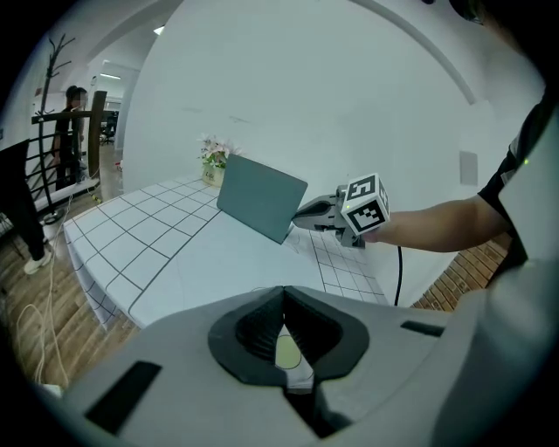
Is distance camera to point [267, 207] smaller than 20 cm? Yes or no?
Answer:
no
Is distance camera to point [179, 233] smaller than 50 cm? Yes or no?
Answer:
yes
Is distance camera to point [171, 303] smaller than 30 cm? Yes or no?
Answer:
yes
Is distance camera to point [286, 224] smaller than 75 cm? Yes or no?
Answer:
yes
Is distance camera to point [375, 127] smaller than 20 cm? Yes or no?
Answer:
no
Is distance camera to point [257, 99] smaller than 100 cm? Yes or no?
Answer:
yes
